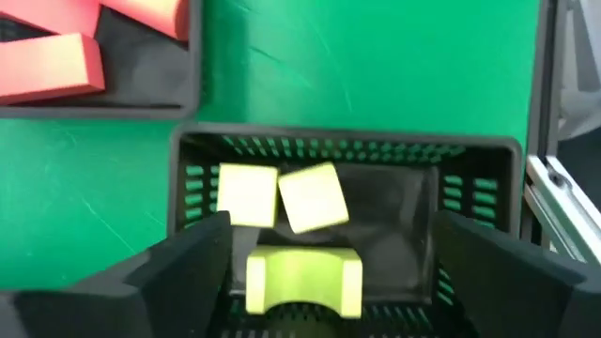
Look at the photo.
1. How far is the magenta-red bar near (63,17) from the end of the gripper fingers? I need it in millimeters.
209 millimeters
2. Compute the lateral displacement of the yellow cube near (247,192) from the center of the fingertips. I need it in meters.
left 0.042 meters
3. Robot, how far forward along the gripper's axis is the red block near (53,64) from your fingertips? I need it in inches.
4.0 inches
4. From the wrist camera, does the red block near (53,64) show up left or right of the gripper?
left
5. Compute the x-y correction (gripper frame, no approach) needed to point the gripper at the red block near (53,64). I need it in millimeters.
left 165 millimeters, up 54 millimeters
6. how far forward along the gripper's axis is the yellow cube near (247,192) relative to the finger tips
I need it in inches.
2.6 inches
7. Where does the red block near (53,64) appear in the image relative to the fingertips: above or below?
above
